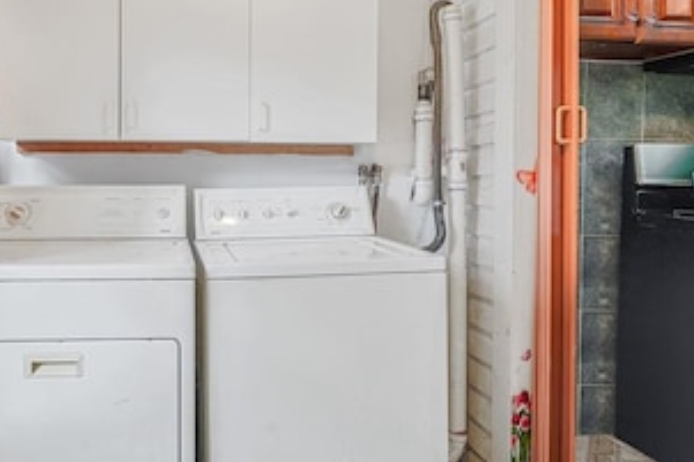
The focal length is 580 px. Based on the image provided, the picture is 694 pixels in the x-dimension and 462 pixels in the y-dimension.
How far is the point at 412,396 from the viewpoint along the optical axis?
1.72m

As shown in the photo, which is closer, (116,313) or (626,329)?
(116,313)

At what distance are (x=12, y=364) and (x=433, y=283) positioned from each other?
1131 mm

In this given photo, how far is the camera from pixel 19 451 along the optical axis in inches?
55.2

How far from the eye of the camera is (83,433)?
1.44m

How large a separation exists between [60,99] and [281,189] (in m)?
0.83

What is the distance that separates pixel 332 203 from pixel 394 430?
80cm

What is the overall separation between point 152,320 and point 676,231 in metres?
1.78

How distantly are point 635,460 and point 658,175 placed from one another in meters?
1.03

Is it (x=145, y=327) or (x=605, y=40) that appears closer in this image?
(x=145, y=327)

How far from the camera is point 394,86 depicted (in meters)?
2.35

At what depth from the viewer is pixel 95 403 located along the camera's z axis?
1443mm

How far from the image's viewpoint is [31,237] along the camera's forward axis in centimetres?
180

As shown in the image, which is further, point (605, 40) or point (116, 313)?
point (605, 40)

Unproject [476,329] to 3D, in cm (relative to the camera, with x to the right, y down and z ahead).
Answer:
(41, 33, 223)

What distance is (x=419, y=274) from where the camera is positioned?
169cm

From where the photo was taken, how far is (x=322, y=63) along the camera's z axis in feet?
6.50

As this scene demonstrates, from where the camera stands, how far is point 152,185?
208cm

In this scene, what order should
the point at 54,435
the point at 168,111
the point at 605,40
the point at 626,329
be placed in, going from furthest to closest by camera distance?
1. the point at 626,329
2. the point at 605,40
3. the point at 168,111
4. the point at 54,435

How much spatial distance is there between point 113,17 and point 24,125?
464 mm

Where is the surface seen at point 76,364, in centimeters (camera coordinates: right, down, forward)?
(-70, 35, 142)

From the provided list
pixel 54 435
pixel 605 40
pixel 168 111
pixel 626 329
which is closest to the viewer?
pixel 54 435

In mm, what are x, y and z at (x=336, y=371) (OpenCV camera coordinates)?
(-51, 366, 1635)
